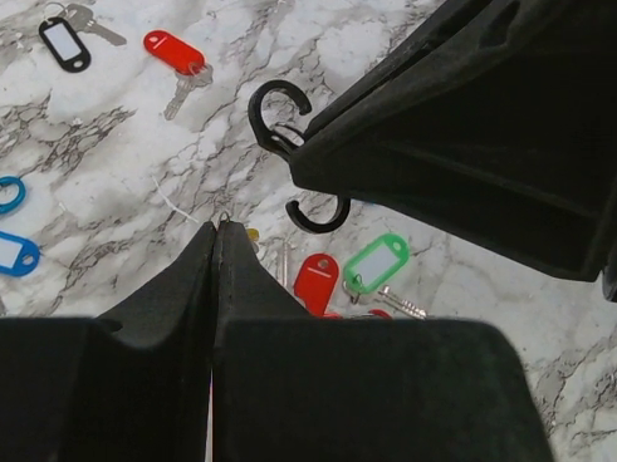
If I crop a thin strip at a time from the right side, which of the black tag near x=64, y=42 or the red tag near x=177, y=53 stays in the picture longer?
the black tag
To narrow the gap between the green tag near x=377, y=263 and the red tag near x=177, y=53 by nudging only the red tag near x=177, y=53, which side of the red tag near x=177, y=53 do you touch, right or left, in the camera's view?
left
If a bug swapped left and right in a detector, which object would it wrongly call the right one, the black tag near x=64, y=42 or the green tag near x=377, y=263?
the black tag
